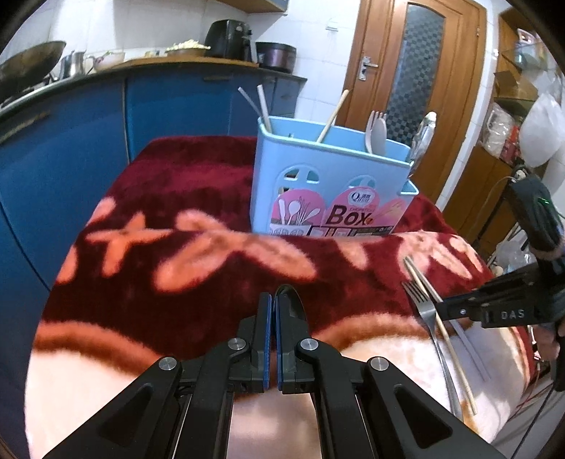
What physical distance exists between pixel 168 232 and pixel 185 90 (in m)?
0.589

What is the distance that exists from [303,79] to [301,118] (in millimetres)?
290

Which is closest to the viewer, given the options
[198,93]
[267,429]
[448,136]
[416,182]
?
[267,429]

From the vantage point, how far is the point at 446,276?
218mm

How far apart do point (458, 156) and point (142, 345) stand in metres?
1.699

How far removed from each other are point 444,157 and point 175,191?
1.567 meters

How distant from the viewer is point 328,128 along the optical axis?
21.5 centimetres

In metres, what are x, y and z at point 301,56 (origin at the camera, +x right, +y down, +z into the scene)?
(0.141, -1.184, 1.178)

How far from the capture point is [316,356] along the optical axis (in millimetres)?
69

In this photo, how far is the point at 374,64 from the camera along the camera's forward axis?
1.031m

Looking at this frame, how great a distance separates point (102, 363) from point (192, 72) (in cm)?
74.5

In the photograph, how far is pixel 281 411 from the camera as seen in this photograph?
0.100 meters

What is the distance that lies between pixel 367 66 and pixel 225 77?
968 millimetres

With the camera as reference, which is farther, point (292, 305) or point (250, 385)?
point (292, 305)

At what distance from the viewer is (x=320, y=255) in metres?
0.211

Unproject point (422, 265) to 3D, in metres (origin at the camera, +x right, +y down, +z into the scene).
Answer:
(0.168, 0.041, 0.227)

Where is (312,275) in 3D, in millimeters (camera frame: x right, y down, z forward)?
(26, 39, 188)

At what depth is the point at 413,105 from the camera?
108.4cm

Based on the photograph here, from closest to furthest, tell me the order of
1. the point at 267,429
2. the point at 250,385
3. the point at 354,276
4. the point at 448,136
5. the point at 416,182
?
the point at 250,385, the point at 267,429, the point at 354,276, the point at 448,136, the point at 416,182

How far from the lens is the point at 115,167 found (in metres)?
0.448

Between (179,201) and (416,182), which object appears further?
(416,182)

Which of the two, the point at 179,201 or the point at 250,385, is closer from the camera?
the point at 250,385

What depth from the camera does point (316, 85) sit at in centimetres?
127.1
